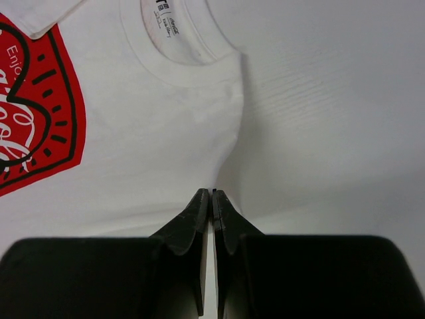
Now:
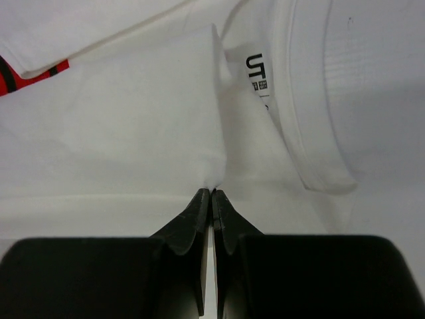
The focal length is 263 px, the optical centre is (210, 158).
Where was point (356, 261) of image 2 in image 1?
on the gripper
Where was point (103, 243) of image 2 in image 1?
on the gripper
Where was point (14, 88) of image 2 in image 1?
[27, 49]
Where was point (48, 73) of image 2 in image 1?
[47, 36]
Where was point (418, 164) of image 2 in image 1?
[284, 35]
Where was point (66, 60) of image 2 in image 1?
[57, 23]
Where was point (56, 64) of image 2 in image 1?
[50, 27]
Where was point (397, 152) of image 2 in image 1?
[268, 31]
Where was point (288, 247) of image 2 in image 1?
on the gripper
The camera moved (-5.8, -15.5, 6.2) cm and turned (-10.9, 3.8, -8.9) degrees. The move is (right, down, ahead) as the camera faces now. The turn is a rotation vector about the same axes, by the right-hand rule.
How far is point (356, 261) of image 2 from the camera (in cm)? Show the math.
Match in image 1: it moves with the camera, so can't triangulate
Depth ~ 3.1 cm
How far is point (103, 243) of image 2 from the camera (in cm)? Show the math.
Match in image 1: it moves with the camera, so can't triangulate
Depth ~ 3.3 cm
